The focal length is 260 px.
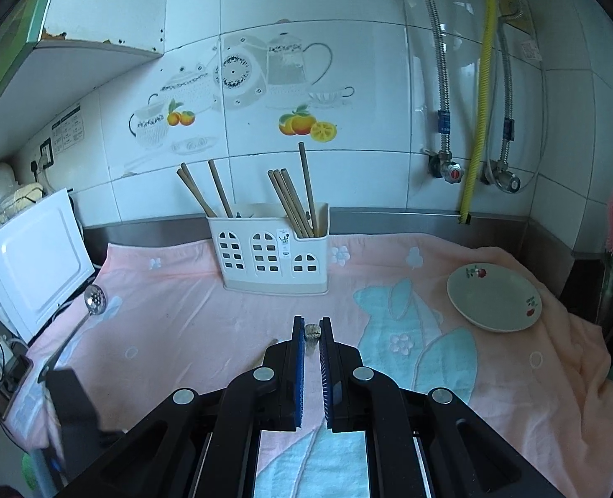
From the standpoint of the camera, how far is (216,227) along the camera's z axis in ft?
1.304

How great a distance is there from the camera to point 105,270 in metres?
0.511

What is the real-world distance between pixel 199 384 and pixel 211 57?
530mm

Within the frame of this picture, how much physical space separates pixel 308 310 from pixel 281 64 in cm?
41.9

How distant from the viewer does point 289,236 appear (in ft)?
1.255

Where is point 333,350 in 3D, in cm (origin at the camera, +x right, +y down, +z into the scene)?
(1.0, 3.9, 9.4)

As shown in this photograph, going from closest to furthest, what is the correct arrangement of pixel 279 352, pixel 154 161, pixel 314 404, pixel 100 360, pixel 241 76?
pixel 279 352
pixel 314 404
pixel 100 360
pixel 241 76
pixel 154 161

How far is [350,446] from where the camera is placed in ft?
0.665

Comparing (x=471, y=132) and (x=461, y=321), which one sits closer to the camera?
(x=461, y=321)

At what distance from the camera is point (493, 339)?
11.58 inches

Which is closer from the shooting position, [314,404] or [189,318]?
[314,404]

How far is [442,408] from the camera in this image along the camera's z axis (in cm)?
5.8

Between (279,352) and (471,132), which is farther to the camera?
(471,132)

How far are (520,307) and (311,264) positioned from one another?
377 millimetres

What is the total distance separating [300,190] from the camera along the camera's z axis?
466mm

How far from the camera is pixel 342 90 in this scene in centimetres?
37.4

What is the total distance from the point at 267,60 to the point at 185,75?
0.532ft

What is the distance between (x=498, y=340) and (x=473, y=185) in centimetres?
28.6

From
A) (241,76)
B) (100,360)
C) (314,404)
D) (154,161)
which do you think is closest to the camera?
(314,404)

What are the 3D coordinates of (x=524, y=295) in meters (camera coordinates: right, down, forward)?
(0.392, 0.078, 0.332)

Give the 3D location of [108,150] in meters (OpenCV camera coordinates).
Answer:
(-0.463, -0.237, 0.439)

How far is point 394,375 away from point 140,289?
49.4cm

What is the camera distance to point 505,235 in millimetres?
431
